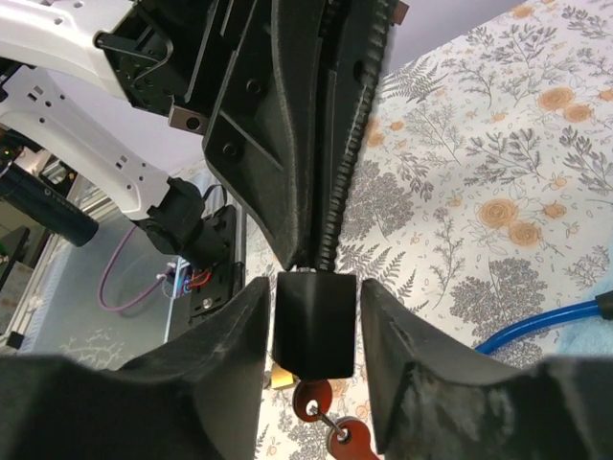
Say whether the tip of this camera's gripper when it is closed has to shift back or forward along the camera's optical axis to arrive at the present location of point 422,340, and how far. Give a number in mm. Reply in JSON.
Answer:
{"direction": "back", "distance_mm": 63}

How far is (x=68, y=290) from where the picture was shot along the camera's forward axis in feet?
2.716

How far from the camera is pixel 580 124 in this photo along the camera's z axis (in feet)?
1.515

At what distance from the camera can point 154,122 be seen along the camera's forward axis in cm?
80.6

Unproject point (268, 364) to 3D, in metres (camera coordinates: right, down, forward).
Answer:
(-0.044, 0.156, 0.480)

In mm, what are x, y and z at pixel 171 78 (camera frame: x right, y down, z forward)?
(-87, -98, 269)

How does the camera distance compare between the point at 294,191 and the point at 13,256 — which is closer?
the point at 294,191

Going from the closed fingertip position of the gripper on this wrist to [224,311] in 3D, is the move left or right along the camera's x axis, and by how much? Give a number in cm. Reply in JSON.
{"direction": "left", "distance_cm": 2.4}

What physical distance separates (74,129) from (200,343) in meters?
0.452

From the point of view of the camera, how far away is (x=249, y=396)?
0.111m

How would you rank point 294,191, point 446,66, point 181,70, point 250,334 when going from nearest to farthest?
point 250,334 < point 294,191 < point 181,70 < point 446,66

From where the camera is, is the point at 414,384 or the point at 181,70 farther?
the point at 181,70

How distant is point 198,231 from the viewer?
1.961 ft

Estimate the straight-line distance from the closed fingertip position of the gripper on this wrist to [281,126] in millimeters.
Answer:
62

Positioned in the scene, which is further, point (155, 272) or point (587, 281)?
point (155, 272)

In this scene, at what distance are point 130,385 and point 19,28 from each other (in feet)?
1.180

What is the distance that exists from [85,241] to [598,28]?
38.93 inches

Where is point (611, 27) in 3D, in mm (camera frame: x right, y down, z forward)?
(398, -264, 526)

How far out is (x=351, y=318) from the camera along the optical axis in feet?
0.408

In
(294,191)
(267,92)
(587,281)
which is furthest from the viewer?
(587,281)

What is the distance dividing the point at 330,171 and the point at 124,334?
61.5cm

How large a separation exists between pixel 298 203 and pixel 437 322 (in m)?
0.319

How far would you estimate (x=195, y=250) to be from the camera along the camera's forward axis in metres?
0.599

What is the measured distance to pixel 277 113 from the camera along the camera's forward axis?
0.165 meters

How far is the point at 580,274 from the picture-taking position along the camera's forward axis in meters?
0.367

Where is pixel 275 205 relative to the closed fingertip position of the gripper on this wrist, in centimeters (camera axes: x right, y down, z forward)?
(-1.5, -2.9, 0.4)

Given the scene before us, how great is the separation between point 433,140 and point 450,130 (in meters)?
0.026
